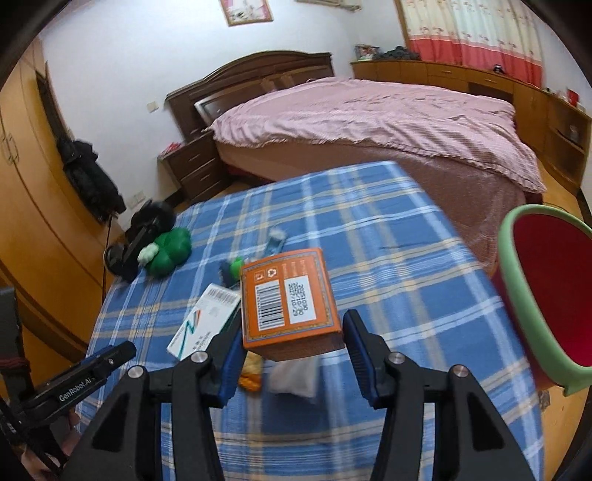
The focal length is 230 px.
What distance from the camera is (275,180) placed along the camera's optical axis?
1.278 m

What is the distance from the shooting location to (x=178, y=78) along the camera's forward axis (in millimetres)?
1298

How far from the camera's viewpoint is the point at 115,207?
3.833 feet

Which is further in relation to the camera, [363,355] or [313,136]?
[313,136]

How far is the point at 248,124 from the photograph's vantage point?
1286 mm

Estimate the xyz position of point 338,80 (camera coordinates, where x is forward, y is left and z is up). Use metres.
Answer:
(1.931, -0.461, 1.961)

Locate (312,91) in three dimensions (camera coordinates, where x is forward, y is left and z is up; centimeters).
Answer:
(161.9, -14.2, 147.4)

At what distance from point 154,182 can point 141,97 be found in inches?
31.64

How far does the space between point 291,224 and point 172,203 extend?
195.2cm

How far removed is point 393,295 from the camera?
19.2 centimetres

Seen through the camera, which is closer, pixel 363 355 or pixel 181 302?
pixel 363 355

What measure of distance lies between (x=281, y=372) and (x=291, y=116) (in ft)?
4.136

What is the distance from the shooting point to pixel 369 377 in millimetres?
69

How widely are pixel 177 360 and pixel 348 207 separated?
0.282 m

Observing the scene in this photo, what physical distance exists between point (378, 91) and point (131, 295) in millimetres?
1892

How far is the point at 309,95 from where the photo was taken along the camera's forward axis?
1541 mm

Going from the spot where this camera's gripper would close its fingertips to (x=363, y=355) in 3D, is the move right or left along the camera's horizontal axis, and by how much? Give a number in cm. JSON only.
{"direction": "right", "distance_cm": 2.4}

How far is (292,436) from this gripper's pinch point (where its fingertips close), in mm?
97

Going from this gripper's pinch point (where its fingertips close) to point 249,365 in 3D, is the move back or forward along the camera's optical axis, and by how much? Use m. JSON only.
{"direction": "forward", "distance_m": 0.038}

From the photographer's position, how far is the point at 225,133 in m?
1.397

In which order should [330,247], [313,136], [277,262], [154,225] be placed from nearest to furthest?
[277,262], [330,247], [154,225], [313,136]

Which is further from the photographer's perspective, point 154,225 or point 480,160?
point 480,160

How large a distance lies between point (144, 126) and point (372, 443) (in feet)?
7.152

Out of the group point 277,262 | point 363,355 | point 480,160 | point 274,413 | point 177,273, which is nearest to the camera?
point 363,355

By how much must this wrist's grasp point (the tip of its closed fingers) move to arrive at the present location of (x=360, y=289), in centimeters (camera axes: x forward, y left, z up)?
(7.7, -5.9, 0.6)

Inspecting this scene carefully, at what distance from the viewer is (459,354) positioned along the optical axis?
5.30 inches

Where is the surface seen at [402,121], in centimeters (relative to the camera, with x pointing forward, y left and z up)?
(65.1, -38.2, 49.3)
